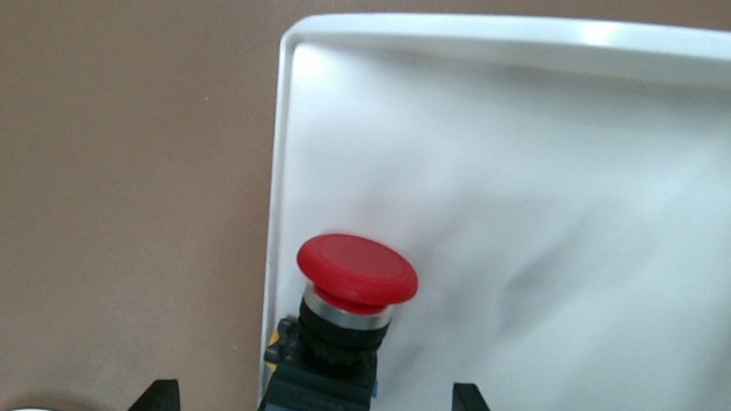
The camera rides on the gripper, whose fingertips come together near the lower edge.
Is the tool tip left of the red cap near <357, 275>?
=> yes
